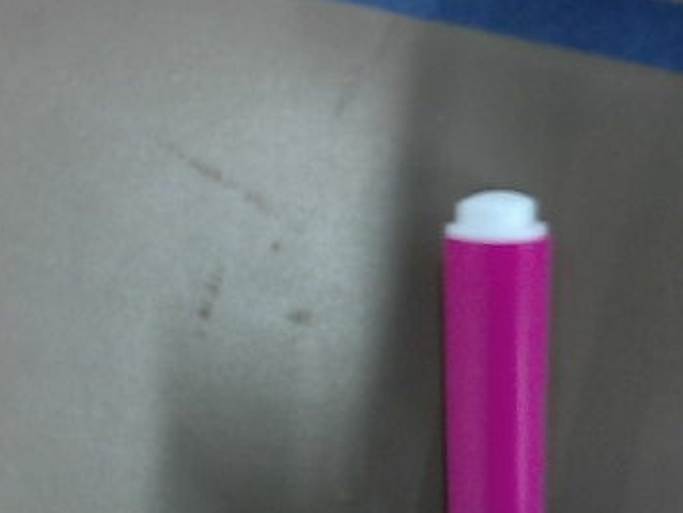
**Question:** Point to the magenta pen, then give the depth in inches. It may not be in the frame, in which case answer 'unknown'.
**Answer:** x=498, y=463, 5.3 inches

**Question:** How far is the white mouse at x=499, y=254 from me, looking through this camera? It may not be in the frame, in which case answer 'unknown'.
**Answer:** unknown

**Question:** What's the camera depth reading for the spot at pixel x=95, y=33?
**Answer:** ~5.5 inches

